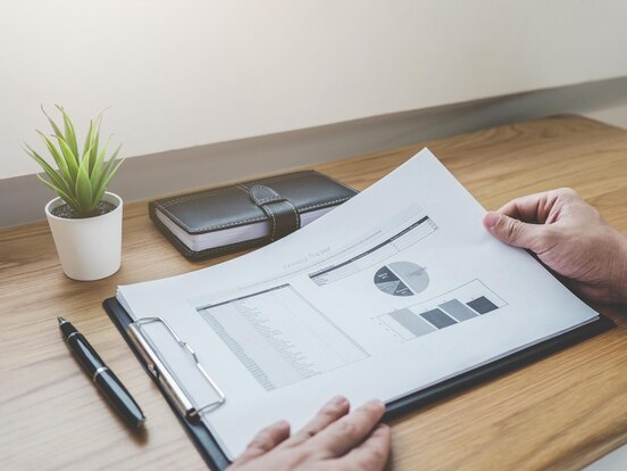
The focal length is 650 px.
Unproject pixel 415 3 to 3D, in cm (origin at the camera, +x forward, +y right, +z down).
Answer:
(115, 18, -41)

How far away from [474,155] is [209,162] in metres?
0.48

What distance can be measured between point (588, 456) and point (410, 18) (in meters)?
0.84

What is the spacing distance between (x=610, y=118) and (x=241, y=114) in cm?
107

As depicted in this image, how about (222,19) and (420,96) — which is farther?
(420,96)

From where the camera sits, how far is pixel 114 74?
35.7 inches

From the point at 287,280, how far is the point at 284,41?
0.47 m

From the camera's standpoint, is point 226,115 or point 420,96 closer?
point 226,115

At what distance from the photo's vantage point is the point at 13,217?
954 millimetres

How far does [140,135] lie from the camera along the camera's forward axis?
0.96 m

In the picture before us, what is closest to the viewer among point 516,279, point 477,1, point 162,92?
point 516,279

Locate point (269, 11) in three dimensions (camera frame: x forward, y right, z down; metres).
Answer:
(1.00, -0.07, -0.34)

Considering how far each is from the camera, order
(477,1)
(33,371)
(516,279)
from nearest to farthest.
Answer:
(33,371)
(516,279)
(477,1)

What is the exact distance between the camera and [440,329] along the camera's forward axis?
65cm

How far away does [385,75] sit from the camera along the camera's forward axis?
3.83 ft

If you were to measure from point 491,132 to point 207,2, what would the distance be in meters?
0.64

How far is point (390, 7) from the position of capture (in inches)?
44.2

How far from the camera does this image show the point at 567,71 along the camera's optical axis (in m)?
1.41

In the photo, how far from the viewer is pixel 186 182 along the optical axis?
1098 millimetres

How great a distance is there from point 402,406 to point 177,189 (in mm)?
649

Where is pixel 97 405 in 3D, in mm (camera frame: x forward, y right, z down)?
(574, -190, 149)

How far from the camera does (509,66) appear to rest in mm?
1326

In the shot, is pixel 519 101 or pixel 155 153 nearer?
pixel 155 153
